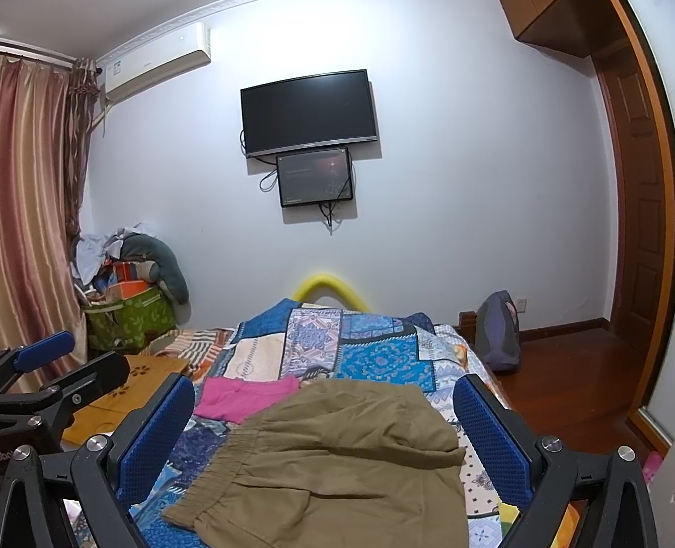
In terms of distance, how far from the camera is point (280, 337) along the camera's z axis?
0.925m

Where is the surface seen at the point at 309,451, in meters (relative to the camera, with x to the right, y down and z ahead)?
(-0.040, 0.263, 0.407)

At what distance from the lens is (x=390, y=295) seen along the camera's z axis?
1.788 m

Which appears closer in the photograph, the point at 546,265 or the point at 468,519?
the point at 468,519

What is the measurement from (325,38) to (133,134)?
142.7 cm

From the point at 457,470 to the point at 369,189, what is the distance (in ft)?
4.923

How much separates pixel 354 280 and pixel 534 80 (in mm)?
1814

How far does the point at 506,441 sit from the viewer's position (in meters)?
0.072

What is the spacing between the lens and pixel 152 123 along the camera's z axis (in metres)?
1.644

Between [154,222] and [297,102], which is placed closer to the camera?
[297,102]

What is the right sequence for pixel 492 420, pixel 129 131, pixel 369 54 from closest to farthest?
pixel 492 420 → pixel 369 54 → pixel 129 131

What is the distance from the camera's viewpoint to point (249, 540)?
22.6 centimetres

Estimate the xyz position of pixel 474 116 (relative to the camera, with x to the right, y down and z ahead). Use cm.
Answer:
(80.8, -92.8, 153.1)

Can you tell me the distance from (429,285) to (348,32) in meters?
1.619

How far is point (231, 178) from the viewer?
1.701 metres

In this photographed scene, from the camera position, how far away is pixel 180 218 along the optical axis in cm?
176.3

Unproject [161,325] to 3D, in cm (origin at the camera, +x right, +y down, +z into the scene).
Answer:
(-107.9, 30.3, 167.3)

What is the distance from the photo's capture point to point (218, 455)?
1.279 feet

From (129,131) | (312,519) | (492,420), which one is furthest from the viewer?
(129,131)

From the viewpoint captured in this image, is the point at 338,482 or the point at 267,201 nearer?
the point at 338,482

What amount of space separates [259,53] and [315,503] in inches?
82.33

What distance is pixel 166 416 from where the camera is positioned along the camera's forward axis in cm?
8.1

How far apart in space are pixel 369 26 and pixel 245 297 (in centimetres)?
186.7
